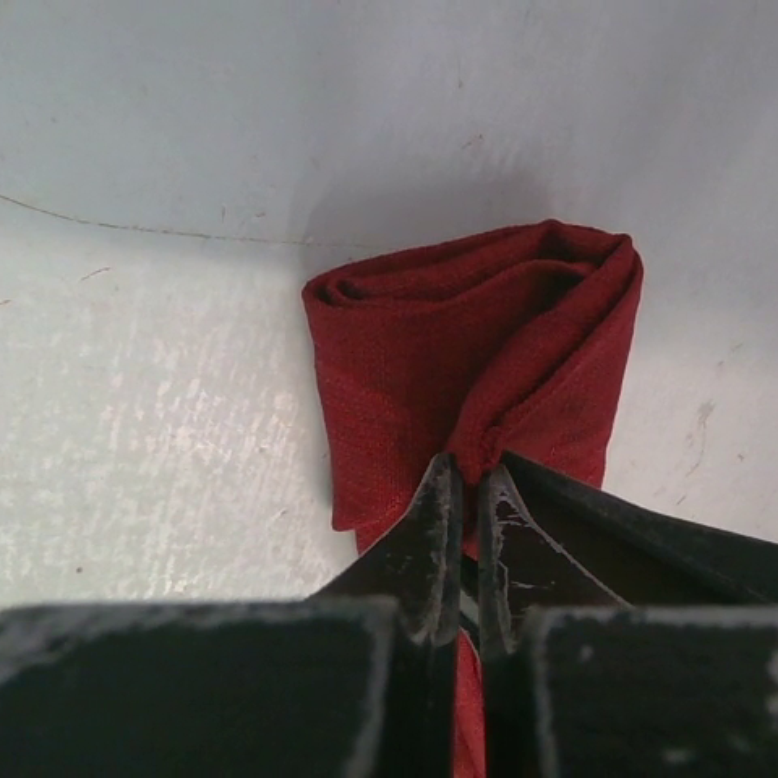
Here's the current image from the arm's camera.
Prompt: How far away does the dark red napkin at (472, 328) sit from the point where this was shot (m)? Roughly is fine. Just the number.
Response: 0.16

